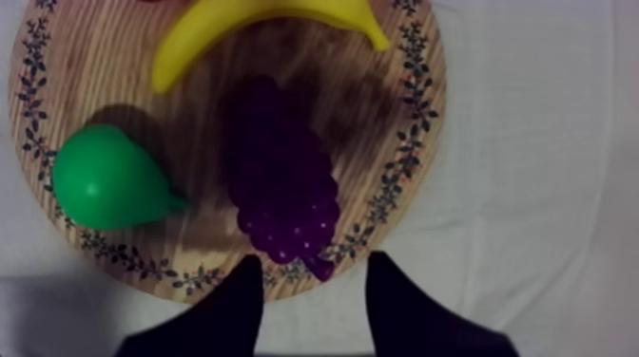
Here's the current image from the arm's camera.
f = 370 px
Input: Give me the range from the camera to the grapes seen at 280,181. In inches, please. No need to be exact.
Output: 8 in.
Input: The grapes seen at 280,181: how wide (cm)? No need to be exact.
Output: 6 cm.
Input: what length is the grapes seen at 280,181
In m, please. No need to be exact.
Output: 0.11 m.
